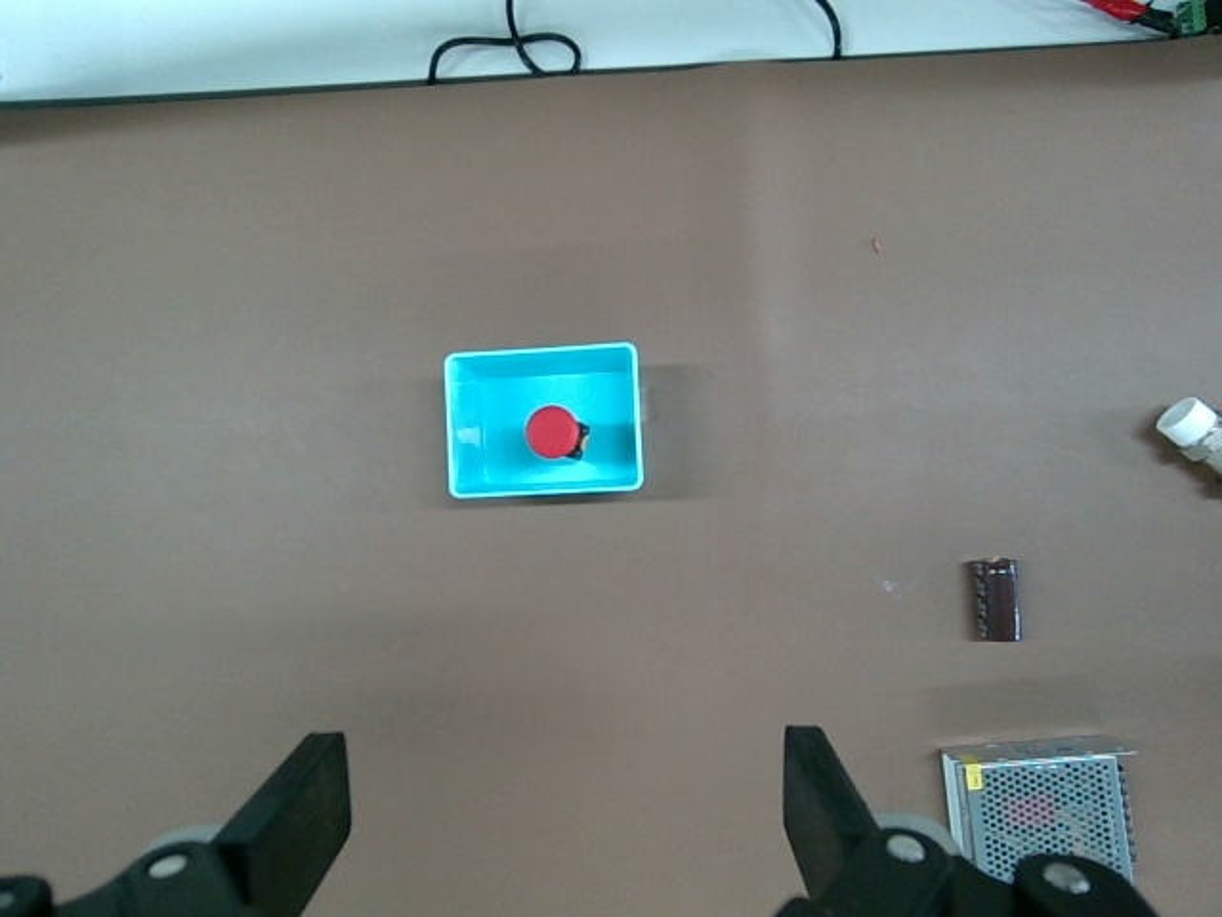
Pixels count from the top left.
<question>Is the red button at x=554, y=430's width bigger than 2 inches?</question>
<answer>No</answer>
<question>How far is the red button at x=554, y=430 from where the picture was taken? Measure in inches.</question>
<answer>21.0 inches</answer>
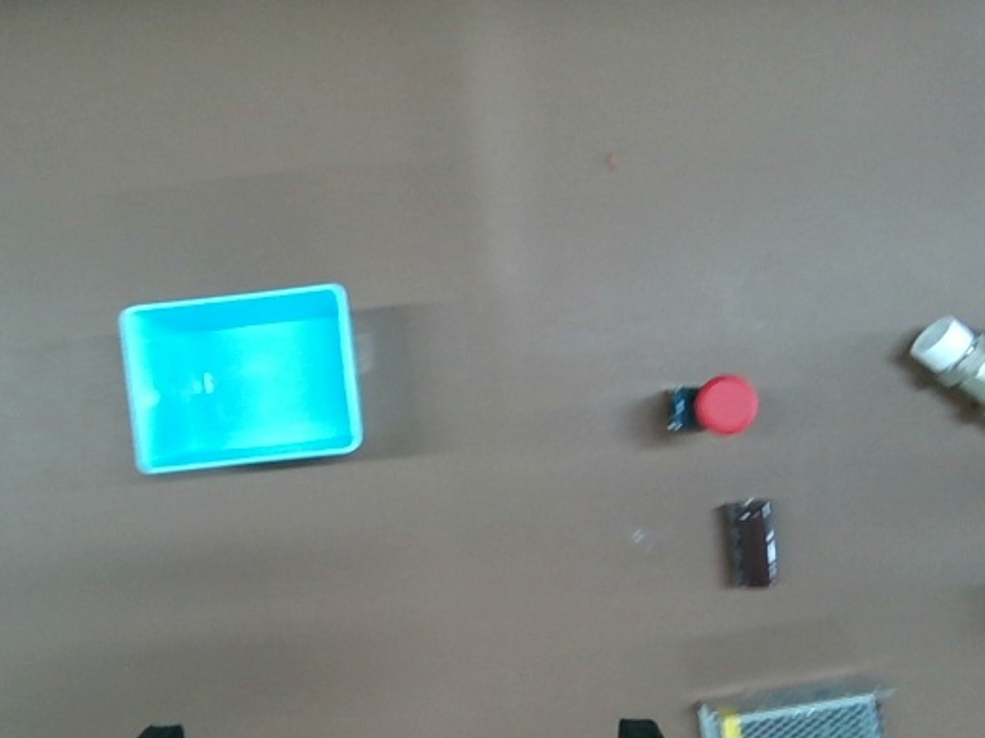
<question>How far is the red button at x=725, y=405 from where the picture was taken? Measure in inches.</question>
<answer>18.3 inches</answer>
